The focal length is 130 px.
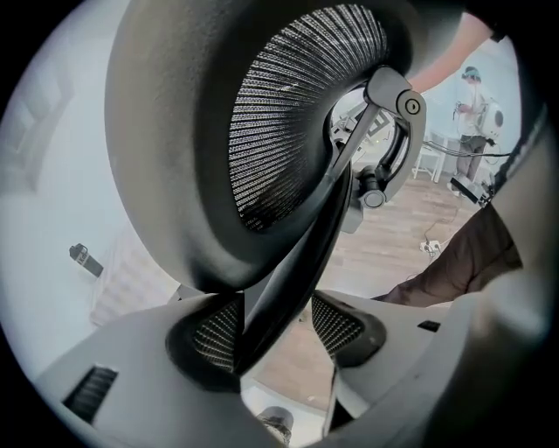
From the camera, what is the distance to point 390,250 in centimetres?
91.0

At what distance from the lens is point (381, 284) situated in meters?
0.790

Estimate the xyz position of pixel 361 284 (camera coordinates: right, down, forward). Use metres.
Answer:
(0.606, 0.461, 0.837)

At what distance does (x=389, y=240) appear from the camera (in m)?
0.968

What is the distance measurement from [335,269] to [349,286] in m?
0.167

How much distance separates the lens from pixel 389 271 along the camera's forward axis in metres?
0.817

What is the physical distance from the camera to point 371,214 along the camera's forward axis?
1202 mm

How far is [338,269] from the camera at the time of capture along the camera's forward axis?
37.84 inches

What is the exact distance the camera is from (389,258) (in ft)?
2.878

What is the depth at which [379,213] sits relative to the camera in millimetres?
1175

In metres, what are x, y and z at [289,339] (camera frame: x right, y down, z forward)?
(0.066, 0.782, 0.709)

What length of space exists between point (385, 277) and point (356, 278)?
233 millimetres

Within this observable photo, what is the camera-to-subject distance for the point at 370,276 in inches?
33.36

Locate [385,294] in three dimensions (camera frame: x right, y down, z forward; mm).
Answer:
(763, 516, 729)
